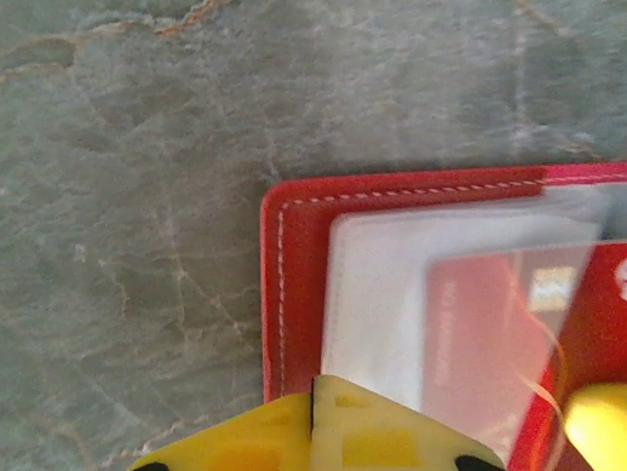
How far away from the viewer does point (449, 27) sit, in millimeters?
85 millimeters
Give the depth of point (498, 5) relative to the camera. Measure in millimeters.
85 millimeters
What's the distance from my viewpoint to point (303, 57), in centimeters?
8.2 centimeters
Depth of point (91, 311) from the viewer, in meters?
0.093 meters
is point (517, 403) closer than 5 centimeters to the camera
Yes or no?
no
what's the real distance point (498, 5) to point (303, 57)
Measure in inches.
1.4 inches
